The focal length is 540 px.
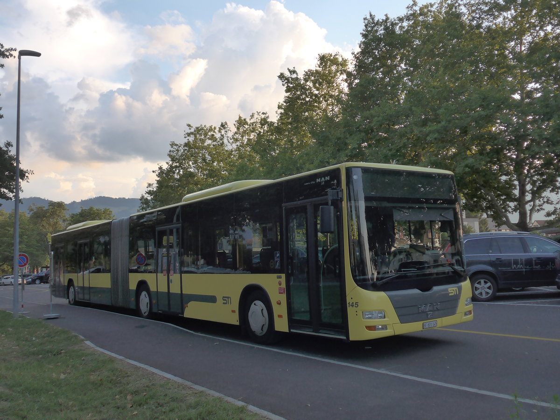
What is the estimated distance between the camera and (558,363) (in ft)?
24.0

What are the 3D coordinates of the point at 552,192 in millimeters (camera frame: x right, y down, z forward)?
(13268, -853, 26359)

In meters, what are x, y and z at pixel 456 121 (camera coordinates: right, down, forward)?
(7.31, -3.68, 22.39)

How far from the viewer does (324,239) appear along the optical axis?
8672mm

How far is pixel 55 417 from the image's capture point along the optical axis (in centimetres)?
559

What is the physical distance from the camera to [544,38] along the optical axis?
27.4 meters

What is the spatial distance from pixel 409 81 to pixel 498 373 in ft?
80.2

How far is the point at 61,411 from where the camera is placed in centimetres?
585

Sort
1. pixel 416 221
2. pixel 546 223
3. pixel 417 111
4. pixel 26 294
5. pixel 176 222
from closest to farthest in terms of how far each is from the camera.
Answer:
pixel 416 221 < pixel 176 222 < pixel 417 111 < pixel 546 223 < pixel 26 294

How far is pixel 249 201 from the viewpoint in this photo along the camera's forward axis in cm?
1073

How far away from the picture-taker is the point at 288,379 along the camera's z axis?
721cm

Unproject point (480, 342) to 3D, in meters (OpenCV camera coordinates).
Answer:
(3.39, 2.25, 9.15)

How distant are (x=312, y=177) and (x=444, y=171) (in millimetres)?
2345

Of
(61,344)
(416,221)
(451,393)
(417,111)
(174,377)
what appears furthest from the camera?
(417,111)

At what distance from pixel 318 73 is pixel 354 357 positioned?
119ft

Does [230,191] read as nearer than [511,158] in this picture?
Yes

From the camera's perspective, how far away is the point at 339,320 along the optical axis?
328 inches

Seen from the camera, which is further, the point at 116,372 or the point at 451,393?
the point at 116,372

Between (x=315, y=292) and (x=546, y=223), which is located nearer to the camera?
(x=315, y=292)

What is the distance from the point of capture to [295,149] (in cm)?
4081

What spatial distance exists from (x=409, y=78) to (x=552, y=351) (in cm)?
2258

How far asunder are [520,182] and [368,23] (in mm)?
13981

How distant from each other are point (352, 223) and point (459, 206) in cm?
252
